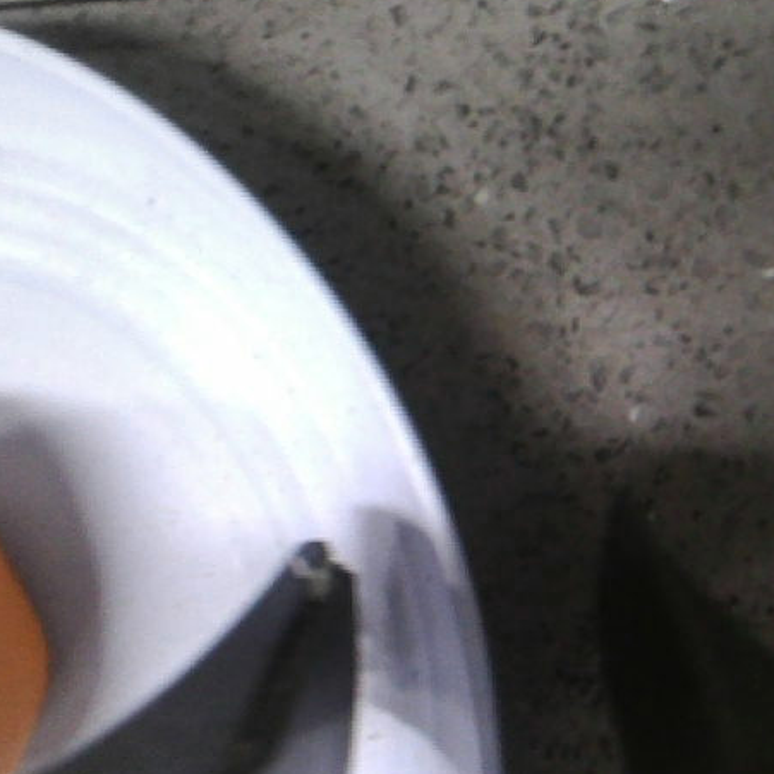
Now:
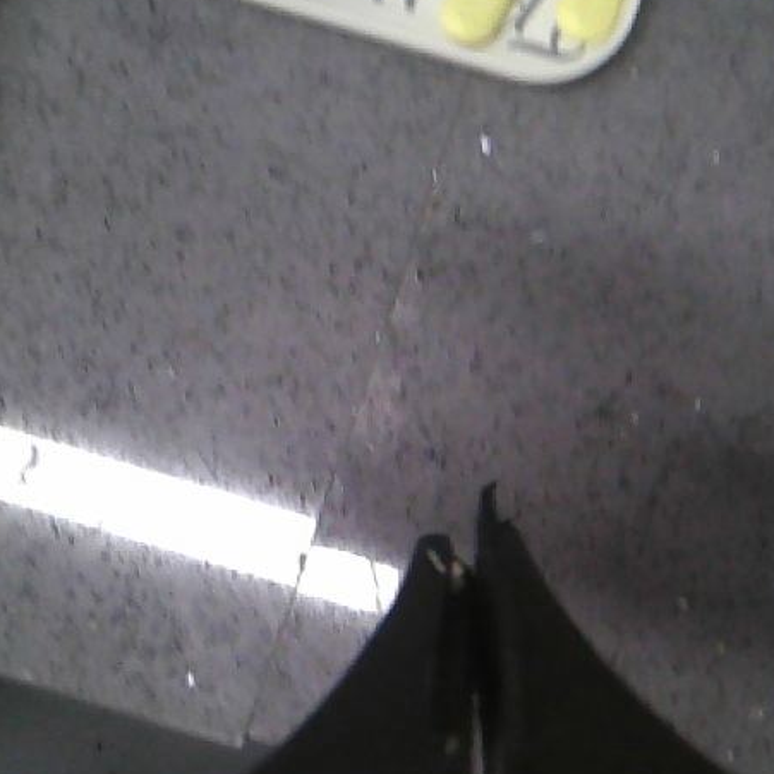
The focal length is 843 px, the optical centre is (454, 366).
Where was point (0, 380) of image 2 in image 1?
out of view
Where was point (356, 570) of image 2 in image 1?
out of view
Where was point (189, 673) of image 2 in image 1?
out of view
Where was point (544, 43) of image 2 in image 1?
out of view
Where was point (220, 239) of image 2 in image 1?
out of view
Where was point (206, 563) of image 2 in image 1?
out of view
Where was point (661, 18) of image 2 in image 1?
out of view
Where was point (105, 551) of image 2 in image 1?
out of view
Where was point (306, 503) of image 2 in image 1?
out of view
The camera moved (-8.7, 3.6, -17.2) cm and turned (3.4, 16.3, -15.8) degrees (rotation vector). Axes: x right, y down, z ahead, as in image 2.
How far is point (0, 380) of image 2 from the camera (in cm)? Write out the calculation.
Match in image 1: out of view, so can't triangulate
Depth by eye ≈ 29.1 cm
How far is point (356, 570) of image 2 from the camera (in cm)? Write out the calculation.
Match in image 1: out of view, so can't triangulate
Depth by eye ≈ 28.8 cm
